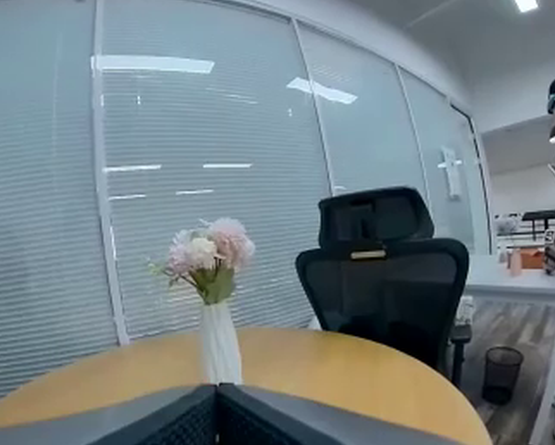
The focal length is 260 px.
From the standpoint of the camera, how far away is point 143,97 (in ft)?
3.04

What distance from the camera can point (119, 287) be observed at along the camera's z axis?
0.79m

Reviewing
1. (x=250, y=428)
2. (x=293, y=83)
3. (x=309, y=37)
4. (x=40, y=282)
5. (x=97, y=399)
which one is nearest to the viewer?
(x=250, y=428)

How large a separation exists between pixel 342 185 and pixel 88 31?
1448 mm

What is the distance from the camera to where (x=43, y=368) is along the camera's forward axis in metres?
0.58

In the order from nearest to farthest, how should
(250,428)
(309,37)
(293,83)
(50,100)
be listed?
(250,428) → (50,100) → (293,83) → (309,37)

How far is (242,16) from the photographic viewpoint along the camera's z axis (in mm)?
1279

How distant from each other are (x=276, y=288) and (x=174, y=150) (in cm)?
73.4

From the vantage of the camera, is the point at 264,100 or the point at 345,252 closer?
the point at 345,252

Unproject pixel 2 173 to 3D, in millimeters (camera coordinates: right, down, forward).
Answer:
(-934, -212, 601)

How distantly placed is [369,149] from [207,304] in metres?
1.58

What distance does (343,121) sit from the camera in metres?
1.58

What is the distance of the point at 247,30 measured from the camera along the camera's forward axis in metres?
1.28

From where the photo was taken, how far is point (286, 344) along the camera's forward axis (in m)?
0.72

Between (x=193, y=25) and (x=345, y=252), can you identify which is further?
(x=193, y=25)

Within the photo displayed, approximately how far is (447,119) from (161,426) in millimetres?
3487

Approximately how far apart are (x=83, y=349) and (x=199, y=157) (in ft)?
2.83

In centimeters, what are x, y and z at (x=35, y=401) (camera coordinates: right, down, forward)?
(-53.5, 40.3, 34.5)

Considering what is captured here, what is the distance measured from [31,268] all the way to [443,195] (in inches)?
115.60

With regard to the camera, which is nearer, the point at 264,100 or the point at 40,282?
the point at 40,282

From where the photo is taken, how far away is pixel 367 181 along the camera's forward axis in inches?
64.02

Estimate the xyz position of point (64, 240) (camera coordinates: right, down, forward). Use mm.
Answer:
(-721, 45, 705)

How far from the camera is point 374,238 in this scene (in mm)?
717
